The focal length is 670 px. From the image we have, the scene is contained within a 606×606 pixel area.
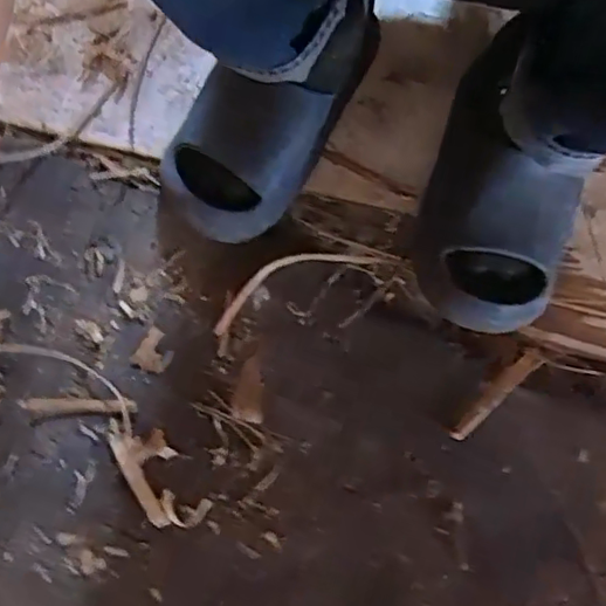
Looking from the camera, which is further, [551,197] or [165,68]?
[165,68]

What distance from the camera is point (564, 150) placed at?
1.465 feet

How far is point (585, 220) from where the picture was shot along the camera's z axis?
59.8 centimetres

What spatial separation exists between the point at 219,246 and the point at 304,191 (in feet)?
0.309

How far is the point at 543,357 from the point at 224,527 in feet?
0.936

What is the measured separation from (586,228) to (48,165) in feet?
1.582

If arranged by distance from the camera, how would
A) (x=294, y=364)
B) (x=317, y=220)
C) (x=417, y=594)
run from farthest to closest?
1. (x=317, y=220)
2. (x=294, y=364)
3. (x=417, y=594)

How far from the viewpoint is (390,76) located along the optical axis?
25.10 inches

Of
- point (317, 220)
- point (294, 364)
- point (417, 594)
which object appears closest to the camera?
point (417, 594)

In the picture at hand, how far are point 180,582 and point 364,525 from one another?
14.1 centimetres

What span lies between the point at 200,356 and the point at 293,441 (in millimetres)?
100

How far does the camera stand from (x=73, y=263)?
1.876 feet

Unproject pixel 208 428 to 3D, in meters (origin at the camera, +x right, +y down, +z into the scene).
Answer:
(-0.074, 0.097, 0.526)

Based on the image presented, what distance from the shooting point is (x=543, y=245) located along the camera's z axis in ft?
1.747

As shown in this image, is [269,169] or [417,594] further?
[269,169]

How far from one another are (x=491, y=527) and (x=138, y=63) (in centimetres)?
51.2

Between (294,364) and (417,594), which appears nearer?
(417,594)

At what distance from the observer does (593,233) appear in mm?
595

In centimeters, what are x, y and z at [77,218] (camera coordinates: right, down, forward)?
(-19.8, -7.5, 58.4)

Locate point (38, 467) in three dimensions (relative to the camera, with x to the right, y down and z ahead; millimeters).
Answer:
(-206, 126, 525)

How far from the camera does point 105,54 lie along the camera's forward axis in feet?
2.093

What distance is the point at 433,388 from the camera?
53.2cm

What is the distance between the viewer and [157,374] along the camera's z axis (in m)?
0.538
